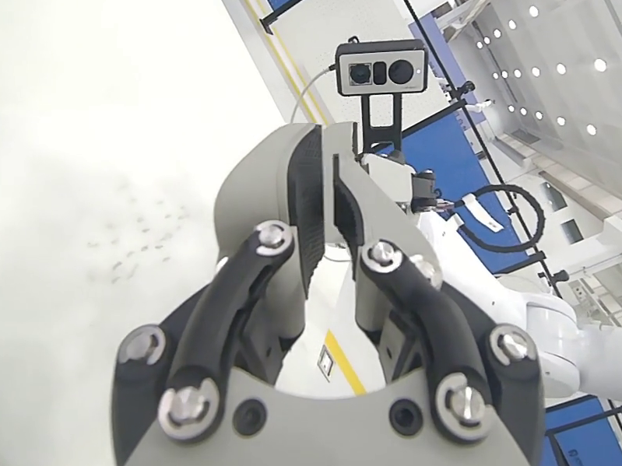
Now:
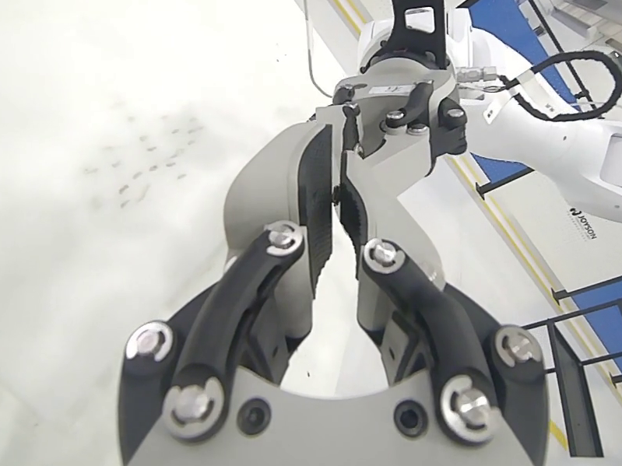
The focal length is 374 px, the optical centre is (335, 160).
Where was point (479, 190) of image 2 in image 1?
hidden
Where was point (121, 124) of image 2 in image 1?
[124, 204]
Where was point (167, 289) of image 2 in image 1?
hidden
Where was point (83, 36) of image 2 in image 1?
[106, 123]
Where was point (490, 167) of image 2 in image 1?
hidden
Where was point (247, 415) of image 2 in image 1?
on the gripper
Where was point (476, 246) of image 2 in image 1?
hidden
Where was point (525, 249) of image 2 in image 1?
hidden
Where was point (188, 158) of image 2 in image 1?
[173, 242]
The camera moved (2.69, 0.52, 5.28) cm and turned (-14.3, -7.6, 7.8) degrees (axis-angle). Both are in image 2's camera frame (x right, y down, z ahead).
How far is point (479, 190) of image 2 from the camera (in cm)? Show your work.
Match in image 1: hidden, so can't triangulate
Depth by eye ≈ 337.8 cm
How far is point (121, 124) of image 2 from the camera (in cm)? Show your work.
Match in image 1: (124, 204)
Lens distortion: small
With the camera's turn undone = (124, 204) rotated by (14.3, 7.6, -7.8) degrees = (187, 134)
Disparity in x = 187 - 121 = 66 px
Pixels from centre = 187 - 335 = -148 px
Depth = (focal length * move right - pixels from centre * move ahead) / disparity = (374 * 2.69 - (-148) * 5.28) / 66 = (1006.06 - (-781.44)) / 66 = 1787.5 / 66 = 27.1 cm
